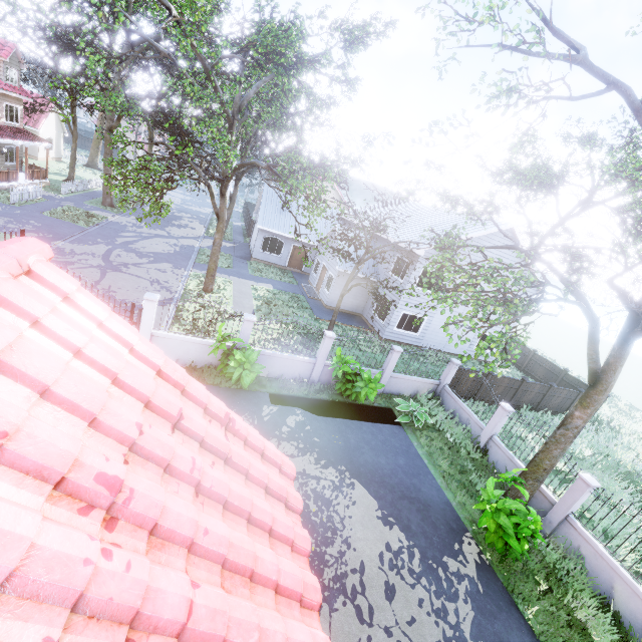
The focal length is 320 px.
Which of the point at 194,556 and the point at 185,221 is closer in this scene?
the point at 194,556

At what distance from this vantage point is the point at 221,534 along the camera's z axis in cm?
287

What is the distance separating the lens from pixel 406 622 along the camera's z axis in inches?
267

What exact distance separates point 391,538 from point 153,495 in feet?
26.4

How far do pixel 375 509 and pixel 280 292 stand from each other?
53.1 feet

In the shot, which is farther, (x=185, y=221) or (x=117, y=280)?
(x=185, y=221)

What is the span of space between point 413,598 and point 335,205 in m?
43.1

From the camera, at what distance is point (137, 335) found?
3.63 m

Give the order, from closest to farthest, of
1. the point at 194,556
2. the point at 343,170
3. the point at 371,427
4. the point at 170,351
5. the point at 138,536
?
the point at 138,536
the point at 194,556
the point at 343,170
the point at 170,351
the point at 371,427

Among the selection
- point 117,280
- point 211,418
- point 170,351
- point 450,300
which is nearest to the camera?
point 211,418

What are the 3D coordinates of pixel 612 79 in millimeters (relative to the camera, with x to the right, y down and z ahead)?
(6745, -5584, 7430)

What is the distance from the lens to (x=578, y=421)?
9.52 m

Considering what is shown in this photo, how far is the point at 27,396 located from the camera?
2219mm

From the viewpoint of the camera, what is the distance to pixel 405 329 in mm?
21234

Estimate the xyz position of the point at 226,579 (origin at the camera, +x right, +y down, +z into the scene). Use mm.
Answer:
(-810, 2207, 2742)

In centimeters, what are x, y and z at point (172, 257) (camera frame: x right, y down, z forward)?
(-1060, -453, 2284)

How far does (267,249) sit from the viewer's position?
2869cm

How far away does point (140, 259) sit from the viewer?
2044 cm

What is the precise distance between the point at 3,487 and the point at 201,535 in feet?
4.84

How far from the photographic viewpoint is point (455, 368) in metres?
15.3

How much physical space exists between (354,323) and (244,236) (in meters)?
21.9

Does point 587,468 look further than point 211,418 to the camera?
Yes

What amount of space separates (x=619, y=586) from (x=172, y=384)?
1245 centimetres
